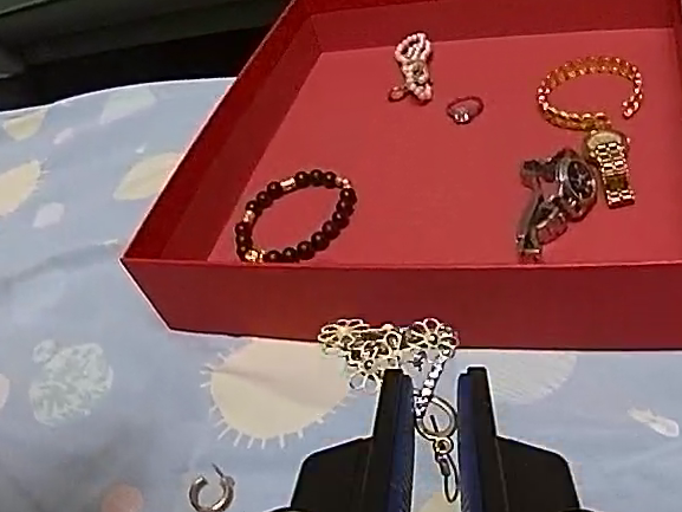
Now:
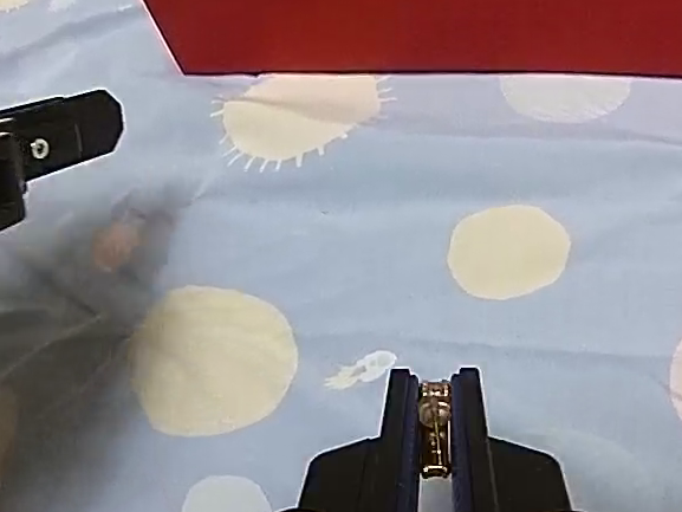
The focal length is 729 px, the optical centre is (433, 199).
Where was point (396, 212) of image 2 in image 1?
hidden
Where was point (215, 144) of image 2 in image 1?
[205, 414]
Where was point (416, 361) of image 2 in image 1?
out of view
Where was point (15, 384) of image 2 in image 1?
out of view
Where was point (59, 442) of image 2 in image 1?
out of view
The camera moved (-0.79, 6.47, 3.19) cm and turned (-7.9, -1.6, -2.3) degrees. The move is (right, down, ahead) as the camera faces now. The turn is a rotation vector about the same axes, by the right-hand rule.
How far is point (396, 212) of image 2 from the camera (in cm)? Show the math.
In image 1: hidden, so can't triangulate
Depth by eye ≈ 22.2 cm
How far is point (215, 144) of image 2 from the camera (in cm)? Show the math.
In image 1: (205, 414)
Lens distortion: too large to triangulate
Depth by eye ≈ 26.3 cm
